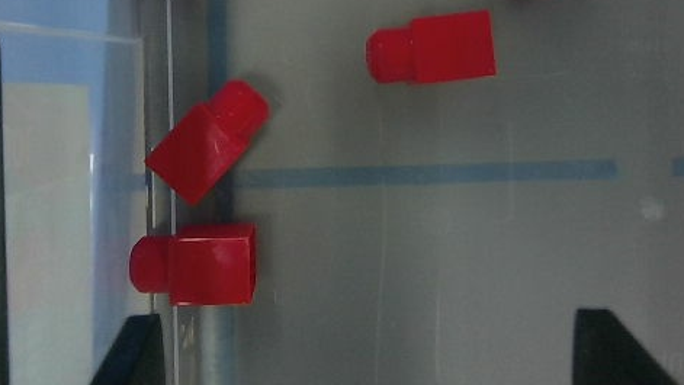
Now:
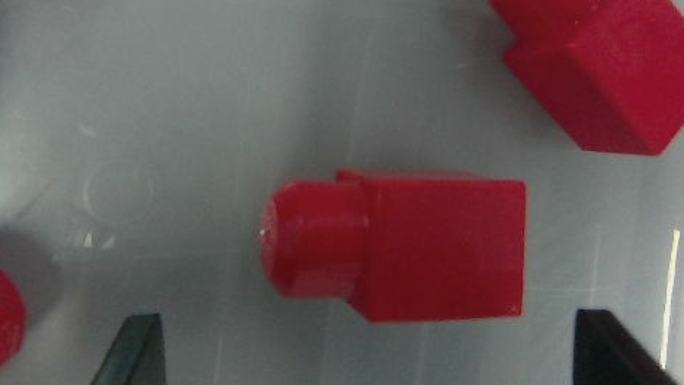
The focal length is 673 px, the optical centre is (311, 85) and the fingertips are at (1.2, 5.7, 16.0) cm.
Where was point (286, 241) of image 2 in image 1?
[376, 57]
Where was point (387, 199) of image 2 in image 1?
[418, 28]
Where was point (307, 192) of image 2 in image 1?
[382, 33]
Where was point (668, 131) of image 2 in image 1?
out of view
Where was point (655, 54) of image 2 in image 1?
out of view
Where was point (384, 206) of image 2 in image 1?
[417, 32]
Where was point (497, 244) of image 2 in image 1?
[477, 42]
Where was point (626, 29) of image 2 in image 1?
out of view
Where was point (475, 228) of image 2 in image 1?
[464, 36]
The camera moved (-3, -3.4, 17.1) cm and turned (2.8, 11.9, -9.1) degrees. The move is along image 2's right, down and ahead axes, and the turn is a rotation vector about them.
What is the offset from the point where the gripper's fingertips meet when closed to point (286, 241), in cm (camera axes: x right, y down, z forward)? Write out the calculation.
In image 1: (376, 57)
Lens distortion: small
Without the rotation = (376, 57) rotated by (-2.8, -11.9, 9.1) degrees = (237, 89)
Shift in y = 89 - 241 = -152 px
Pixels from centre = 89 - 85 = 4 px
Depth = (focal length * move down - pixels from centre * move ahead) / shift = (673 * (-3.4) - 4 * 17.1) / (-152) = (-2288.2 - 68.4) / (-152) = -2356.6 / (-152) = 15.5 cm
Right of the camera = (x - centre x) * depth / focal length = (286 - 311) * 15.5 / 673 = -0.6 cm
Down from the camera = (y - centre y) * depth / focal length = (241 - 85) * 15.5 / 673 = 3.6 cm
From the fingertips = (right, down, depth) - fingertips = (-0.6, 3.6, 15.5) - (1.2, 5.7, 16.0) = (-1.8, -2.1, -0.5) cm
Would closing now pinch that exact spot? no
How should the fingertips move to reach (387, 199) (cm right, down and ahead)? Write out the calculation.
In image 1: (418, 28)
Lens distortion: small
Without the rotation = (418, 28) rotated by (-2.8, -11.9, 9.1) degrees = (283, 68)
Shift in y = 68 - 199 = -131 px
Pixels from centre = 68 - 85 = -17 px
Depth = (focal length * move down - pixels from centre * move ahead) / shift = (673 * (-3.4) - (-17) * 17.1) / (-131) = (-2288.2 - (-290.7)) / (-131) = -1997.5 / (-131) = 15.2 cm
Right of the camera = (x - centre x) * depth / focal length = (387 - 311) * 15.2 / 673 = 1.7 cm
Down from the camera = (y - centre y) * depth / focal length = (199 - 85) * 15.2 / 673 = 2.6 cm
From the fingertips = (right, down, depth) - fingertips = (1.7, 2.6, 15.2) - (1.2, 5.7, 16.0) = (0.5, -3.1, -0.8) cm
Would closing now pinch that exact spot? no
